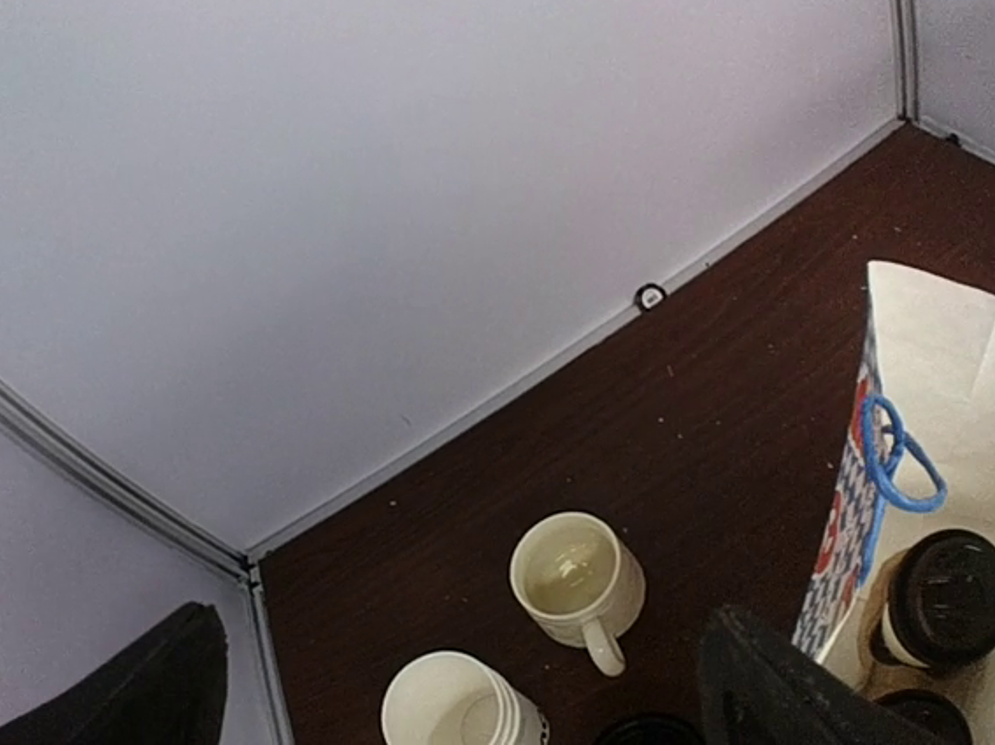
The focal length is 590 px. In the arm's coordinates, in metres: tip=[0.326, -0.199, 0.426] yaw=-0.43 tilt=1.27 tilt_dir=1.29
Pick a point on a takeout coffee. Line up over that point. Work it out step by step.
Takeout coffee: pixel (948, 591)
Spot straight below the gripper: below the image
Error right in the image ≈ 0.189 m
Error up in the image ≈ 0.049 m
Image right, in the arm's axes = (cos(yaw), sin(yaw)) = (cos(-0.43), sin(-0.43)) = (0.909, -0.417)
Image up, in the arm's axes = (-sin(yaw), cos(yaw)) = (0.417, 0.909)
Move = error right × image right + error up × image up = 0.189 × (0.909, -0.417) + 0.049 × (0.417, 0.909) = (0.192, -0.034) m
New position = tip + move = (0.326, -0.199) + (0.192, -0.034) = (0.518, -0.233) m
Length of the move = √(0.192² + (-0.034)²) = 0.195 m
Already lined up (within 0.02 m)? 0.195 ≥ 0.02, so no
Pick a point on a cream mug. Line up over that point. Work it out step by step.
Cream mug: pixel (576, 581)
Spot straight below the gripper: below the image
Error right in the image ≈ -0.071 m
Error up in the image ≈ 0.181 m
Image right, in the arm's axes = (cos(yaw), sin(yaw)) = (cos(-0.43), sin(-0.43)) = (0.909, -0.417)
Image up, in the arm's axes = (-sin(yaw), cos(yaw)) = (0.417, 0.909)
Move = error right × image right + error up × image up = -0.071 × (0.909, -0.417) + 0.181 × (0.417, 0.909) = (0.011, 0.194) m
New position = tip + move = (0.326, -0.199) + (0.011, 0.194) = (0.337, -0.005) m
Length of the move = √(0.011² + 0.194²) = 0.194 m
Already lined up (within 0.02 m)? 0.194 ≥ 0.02, so no
